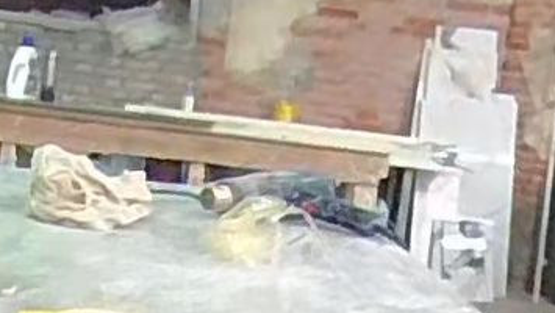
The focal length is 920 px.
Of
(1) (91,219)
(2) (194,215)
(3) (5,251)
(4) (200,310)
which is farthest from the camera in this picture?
(2) (194,215)

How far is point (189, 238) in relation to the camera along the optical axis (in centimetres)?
117.5

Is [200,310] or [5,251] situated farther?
[5,251]

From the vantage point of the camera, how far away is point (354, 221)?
1.393 meters

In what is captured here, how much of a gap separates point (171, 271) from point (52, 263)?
0.136 metres

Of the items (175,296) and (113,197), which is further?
(113,197)

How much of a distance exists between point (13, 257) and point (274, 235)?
1.002 feet

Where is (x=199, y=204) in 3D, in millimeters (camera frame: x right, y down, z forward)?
(-117, 72, 1371)

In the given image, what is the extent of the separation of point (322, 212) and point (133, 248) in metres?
0.385

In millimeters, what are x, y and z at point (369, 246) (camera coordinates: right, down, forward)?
(126, 125, 1295)

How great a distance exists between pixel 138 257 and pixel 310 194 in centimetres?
44.3

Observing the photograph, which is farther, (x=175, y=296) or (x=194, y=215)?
(x=194, y=215)

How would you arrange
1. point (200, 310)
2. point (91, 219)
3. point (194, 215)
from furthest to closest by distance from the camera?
point (194, 215), point (91, 219), point (200, 310)

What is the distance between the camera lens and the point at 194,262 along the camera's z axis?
105.8 cm

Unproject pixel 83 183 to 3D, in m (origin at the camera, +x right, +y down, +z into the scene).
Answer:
(-0.256, 0.037, 1.197)

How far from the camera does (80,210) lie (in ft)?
3.876

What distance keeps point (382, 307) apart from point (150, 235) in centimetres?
35.2

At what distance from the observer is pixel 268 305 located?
918 mm

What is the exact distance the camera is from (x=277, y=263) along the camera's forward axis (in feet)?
3.588

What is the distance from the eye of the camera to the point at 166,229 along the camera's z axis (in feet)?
4.010

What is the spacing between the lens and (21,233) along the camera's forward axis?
1082 mm

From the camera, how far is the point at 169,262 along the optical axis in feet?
3.460

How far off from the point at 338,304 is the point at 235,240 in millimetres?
162
